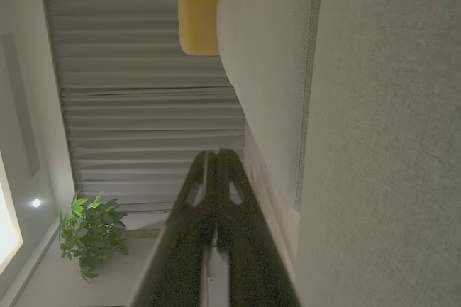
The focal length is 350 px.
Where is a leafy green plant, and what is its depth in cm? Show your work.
Position in the image: (91, 233)
Edge pixels: (89, 198), (94, 277)
Size in the image = sqrt((94 - 89)^2 + (277 - 198)^2) = 79 px
True size ≈ 77.2 cm
Depth = focal length * true size / size in the image = 350 * 77.2 / 79 = 342.0 cm
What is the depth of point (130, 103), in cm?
389.4
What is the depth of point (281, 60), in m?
0.616
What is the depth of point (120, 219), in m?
3.587
